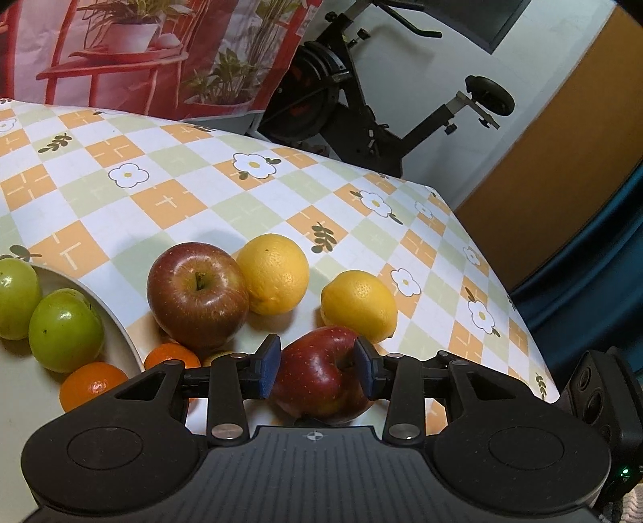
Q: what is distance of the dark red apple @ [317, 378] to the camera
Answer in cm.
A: 14.5 cm.
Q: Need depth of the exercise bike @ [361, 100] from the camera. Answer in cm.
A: 105.7 cm.
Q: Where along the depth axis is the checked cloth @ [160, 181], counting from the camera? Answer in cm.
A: 26.2 cm.
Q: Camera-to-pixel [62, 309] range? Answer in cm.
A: 11.1 cm.
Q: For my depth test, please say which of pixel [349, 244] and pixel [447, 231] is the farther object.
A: Pixel [447, 231].
